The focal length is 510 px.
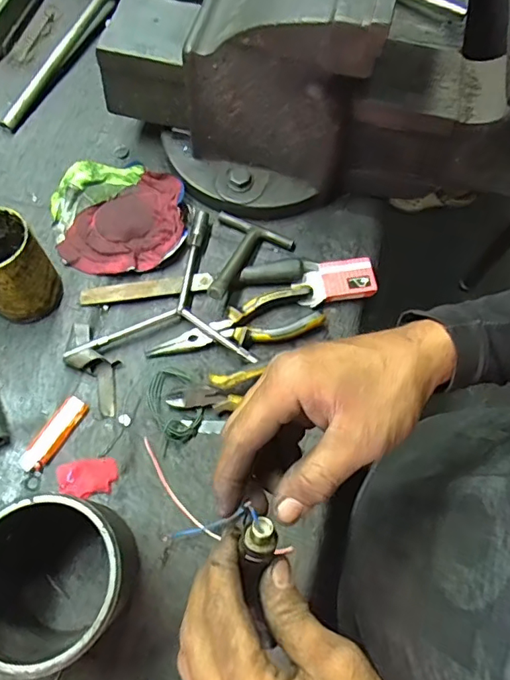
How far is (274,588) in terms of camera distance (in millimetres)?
300

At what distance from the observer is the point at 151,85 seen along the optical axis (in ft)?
1.824

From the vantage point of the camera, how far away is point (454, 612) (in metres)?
0.321

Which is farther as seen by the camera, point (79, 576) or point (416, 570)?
point (79, 576)

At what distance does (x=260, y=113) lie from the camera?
52.9 cm

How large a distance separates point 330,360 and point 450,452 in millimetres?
249

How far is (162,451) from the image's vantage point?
1.735ft

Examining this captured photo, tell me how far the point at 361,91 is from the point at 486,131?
0.137m

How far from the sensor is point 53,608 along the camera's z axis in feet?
1.525

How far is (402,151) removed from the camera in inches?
22.16

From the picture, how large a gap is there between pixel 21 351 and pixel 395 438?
43.0cm

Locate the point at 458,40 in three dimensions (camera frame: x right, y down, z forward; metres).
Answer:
(0.309, -0.458, 0.745)

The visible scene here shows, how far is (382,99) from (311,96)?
0.259 ft

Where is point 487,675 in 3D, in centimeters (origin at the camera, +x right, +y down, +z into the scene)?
(11.7, 16.8, 27.7)

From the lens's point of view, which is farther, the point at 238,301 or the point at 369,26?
the point at 238,301

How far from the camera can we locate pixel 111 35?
53.2 cm

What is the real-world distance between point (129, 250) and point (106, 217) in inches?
2.11

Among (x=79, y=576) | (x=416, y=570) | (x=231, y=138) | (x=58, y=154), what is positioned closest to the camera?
(x=416, y=570)

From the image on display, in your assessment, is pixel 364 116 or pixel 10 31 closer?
pixel 364 116

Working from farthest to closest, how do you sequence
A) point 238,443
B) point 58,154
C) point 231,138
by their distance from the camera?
1. point 58,154
2. point 231,138
3. point 238,443

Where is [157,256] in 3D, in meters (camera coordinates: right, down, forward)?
(-0.115, -0.100, 0.585)

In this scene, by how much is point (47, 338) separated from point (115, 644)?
0.303 m

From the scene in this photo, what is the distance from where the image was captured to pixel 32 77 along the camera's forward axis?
709 millimetres
